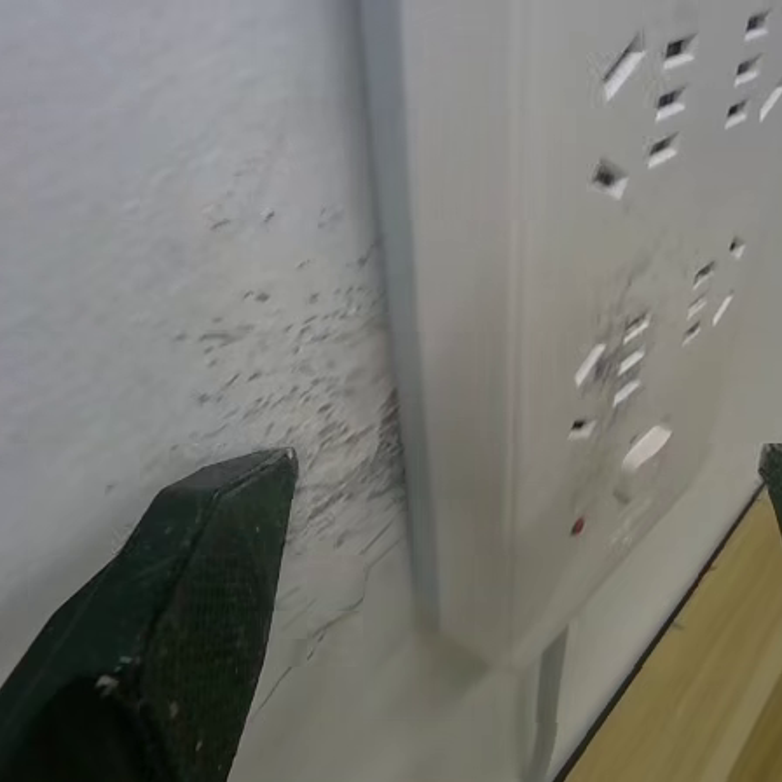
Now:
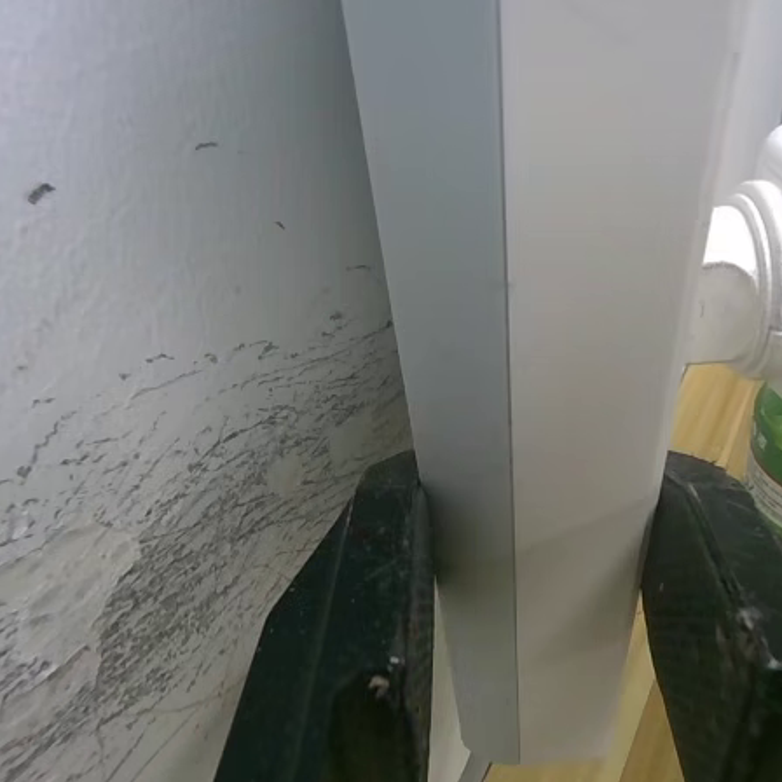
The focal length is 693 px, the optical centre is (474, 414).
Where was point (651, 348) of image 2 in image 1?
moved
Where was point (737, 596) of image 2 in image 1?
on the gripper
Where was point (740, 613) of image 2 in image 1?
on the gripper
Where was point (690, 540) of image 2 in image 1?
on the gripper
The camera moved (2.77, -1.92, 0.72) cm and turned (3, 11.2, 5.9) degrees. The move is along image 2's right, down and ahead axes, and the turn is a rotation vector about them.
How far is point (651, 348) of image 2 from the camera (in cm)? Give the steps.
Same point in image 1: it moved, so can't triangulate
Estimated depth ≈ 6.7 cm
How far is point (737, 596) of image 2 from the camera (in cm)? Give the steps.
Same point in image 1: it moves with the camera, so can't triangulate
Estimated depth ≈ 6.3 cm
